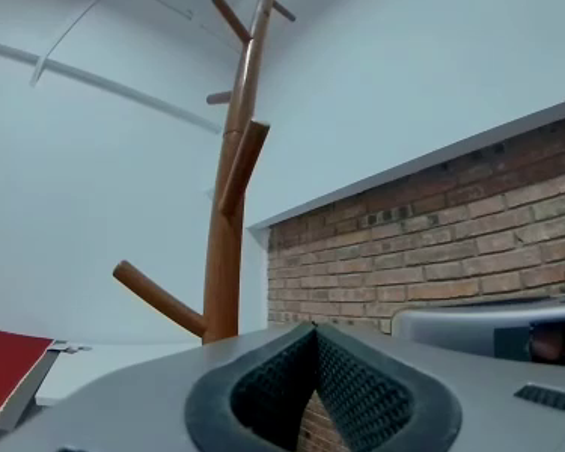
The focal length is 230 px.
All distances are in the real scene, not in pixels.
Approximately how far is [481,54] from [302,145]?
0.823m

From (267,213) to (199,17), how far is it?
1.810m

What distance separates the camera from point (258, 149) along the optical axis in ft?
0.556

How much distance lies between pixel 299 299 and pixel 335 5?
1.815m

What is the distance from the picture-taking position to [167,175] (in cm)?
124.5

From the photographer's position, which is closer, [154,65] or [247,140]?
[247,140]

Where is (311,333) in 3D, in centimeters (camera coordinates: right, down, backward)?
(1.2, 5.0, -10.0)

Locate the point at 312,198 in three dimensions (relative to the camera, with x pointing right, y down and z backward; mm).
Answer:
(126, -118, -944)

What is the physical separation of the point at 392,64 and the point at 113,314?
5.343 ft

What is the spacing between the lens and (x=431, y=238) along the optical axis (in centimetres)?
64.9

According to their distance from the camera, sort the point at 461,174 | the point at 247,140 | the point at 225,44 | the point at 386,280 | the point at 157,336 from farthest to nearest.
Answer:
the point at 225,44 → the point at 157,336 → the point at 386,280 → the point at 461,174 → the point at 247,140

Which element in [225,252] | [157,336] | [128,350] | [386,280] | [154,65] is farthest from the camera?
[154,65]

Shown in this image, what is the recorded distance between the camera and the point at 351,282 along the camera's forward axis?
87.5 centimetres

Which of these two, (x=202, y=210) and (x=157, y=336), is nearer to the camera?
(x=157, y=336)

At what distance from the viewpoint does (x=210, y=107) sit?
1.464m

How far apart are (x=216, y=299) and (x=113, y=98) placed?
153.2cm

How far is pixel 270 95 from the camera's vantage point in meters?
1.455

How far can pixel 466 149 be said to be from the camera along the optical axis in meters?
0.523

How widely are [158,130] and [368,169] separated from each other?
123.2 centimetres

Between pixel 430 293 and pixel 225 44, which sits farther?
pixel 225 44

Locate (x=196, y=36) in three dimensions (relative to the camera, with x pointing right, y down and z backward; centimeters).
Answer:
(-73.1, -149.2, -145.9)

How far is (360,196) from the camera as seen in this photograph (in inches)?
35.83

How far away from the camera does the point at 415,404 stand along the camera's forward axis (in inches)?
1.68
